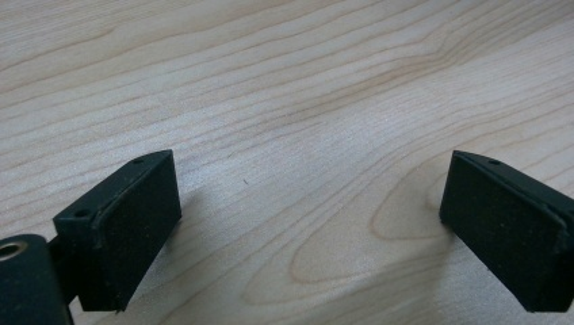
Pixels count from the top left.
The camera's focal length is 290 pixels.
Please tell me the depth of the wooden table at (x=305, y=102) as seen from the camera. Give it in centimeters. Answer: It's roughly 11.7 cm from the lens.
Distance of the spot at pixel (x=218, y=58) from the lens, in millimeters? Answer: It's about 126 mm away.
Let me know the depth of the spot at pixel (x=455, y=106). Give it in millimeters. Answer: 117 mm, roughly.
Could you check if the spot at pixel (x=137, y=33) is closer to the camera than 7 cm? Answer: no
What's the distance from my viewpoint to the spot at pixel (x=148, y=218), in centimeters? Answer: Maybe 7.0 cm.
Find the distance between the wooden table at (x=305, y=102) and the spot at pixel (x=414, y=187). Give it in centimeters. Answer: Straight line: 5.2 cm.
